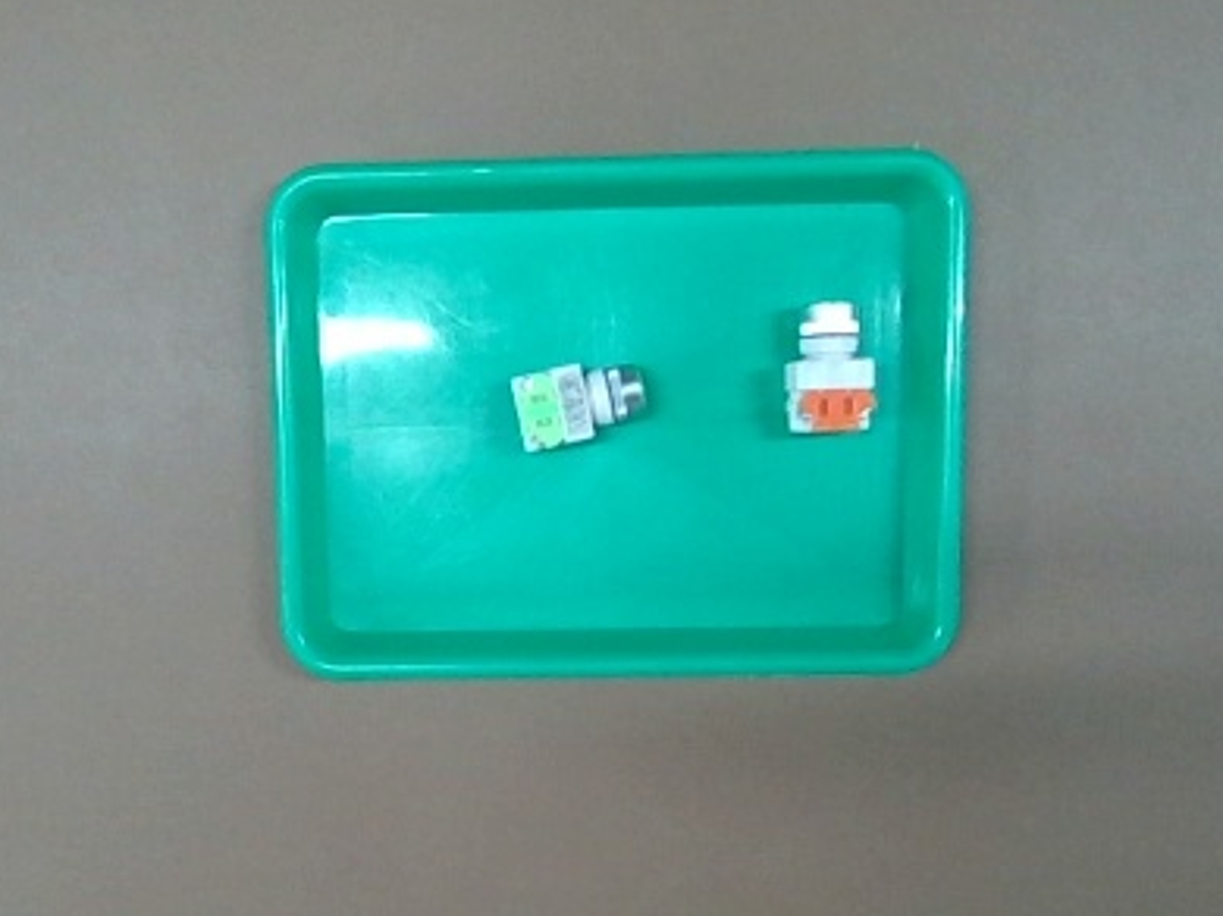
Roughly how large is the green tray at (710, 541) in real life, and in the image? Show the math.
Actual size ≈ 33.5 cm
Edge pixels: (278, 416), (962, 411)
Size in the image = √((962 - 278)² + (416 - 411)²) = 684 px
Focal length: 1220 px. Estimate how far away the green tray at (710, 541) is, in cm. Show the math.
Distance = focal length × actual size / size in the image = 1220 × 33.5 / 684 = 59.8 cm
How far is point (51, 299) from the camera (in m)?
0.62
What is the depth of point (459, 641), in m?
0.63
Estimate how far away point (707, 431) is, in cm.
61.8
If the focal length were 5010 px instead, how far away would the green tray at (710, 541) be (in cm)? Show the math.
Distance = focal length × actual size / size in the image = 5010 × 33.5 / 684 = 245.4 cm
